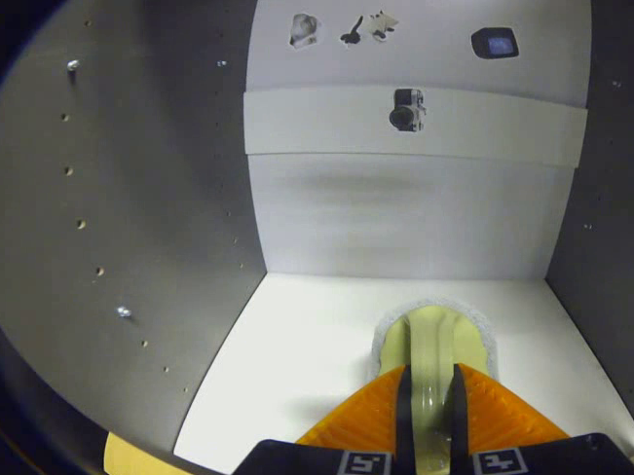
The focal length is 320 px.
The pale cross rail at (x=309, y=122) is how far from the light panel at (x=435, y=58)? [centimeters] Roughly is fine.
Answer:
about 14 cm
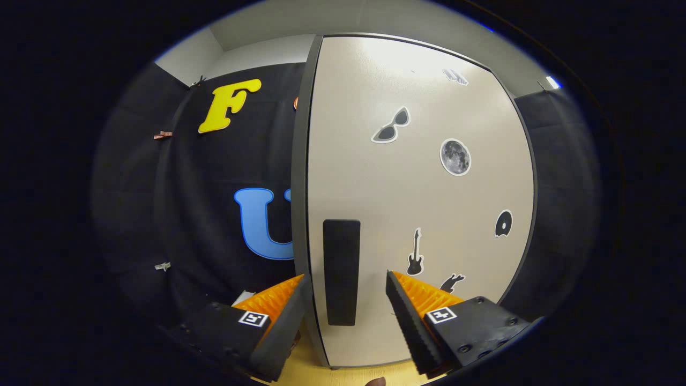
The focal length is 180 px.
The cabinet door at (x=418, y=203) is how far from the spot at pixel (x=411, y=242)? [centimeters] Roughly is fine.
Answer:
about 5 cm
